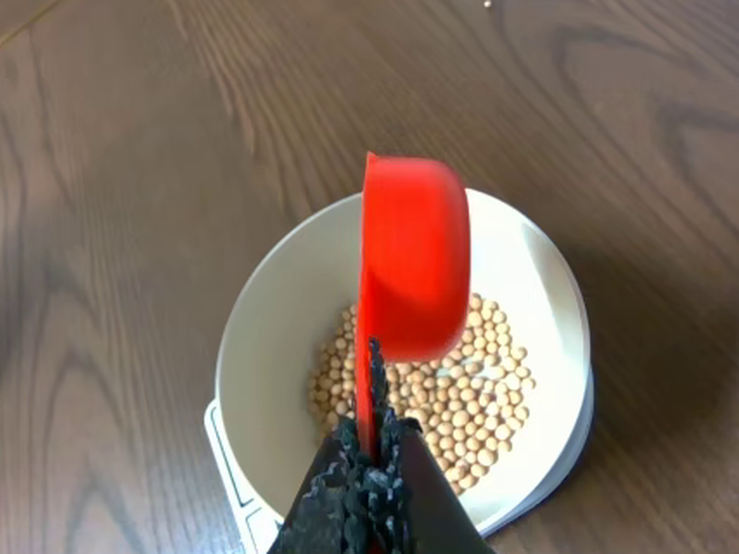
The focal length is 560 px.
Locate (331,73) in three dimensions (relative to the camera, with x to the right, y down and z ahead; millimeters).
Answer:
(-34, -182, 499)

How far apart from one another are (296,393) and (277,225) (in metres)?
0.173

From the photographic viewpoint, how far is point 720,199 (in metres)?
0.328

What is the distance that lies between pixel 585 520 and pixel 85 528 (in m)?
0.317

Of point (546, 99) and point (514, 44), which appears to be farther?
point (514, 44)

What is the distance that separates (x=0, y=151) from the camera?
2.115 feet

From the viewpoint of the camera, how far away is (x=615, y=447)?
0.288m

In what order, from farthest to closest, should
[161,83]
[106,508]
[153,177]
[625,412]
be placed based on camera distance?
[161,83] → [153,177] → [106,508] → [625,412]

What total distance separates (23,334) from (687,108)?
21.54 inches

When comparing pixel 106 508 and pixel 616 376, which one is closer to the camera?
pixel 616 376

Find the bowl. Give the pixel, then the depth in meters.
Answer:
[257,366], 0.285 meters

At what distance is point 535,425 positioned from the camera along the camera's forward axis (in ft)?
0.859

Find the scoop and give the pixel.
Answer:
(412,251)

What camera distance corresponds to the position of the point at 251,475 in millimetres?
240

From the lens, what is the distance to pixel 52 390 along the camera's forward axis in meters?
0.442

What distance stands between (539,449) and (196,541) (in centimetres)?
22.5

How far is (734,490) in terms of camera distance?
26.3 cm

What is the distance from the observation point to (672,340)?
0.302 meters

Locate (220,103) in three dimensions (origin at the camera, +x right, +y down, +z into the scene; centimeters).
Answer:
(-14.4, -16.8, 53.7)
